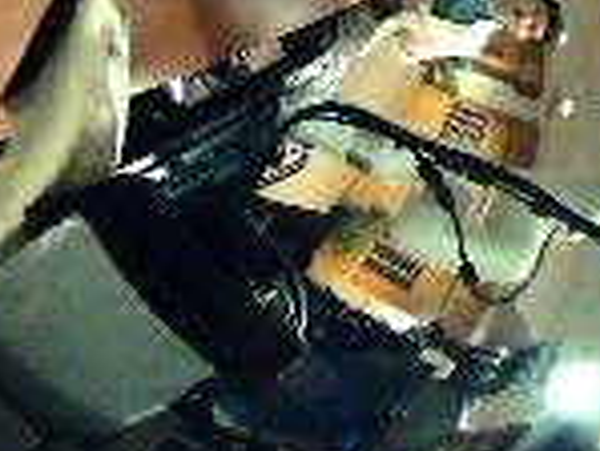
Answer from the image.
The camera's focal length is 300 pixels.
Q1. From the camera's point of view, which is nearer: point (332, 54) or point (412, 114)? Reply in plain English.
A1. Going with point (332, 54).

Q2. Does point (134, 42) lie beyond 100 millimetres of the camera?
A2. yes

Q3. Measure point (372, 42) to point (412, 114), straight line. Give it in mm. Reply in plain English.
A3. ~5095 millimetres

Q4. point (372, 42) further than 2000 millimetres from cam
A4. no

Q5. Depth-wise, point (138, 18) or point (267, 82): which comes first? Reply in plain English.
A5. Point (138, 18) is nearer the lens.

